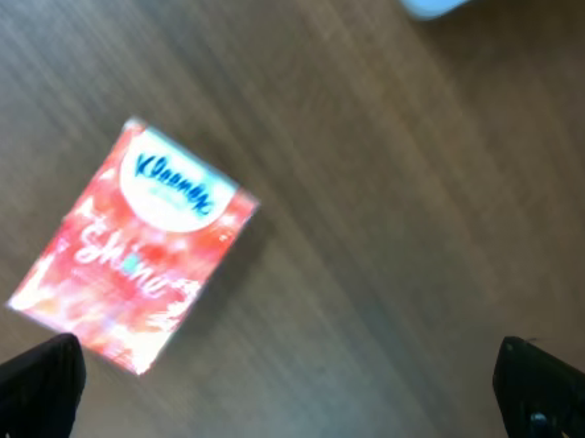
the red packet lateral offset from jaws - Left: 4.5 cm.
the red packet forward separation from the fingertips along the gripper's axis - 5.4 cm.
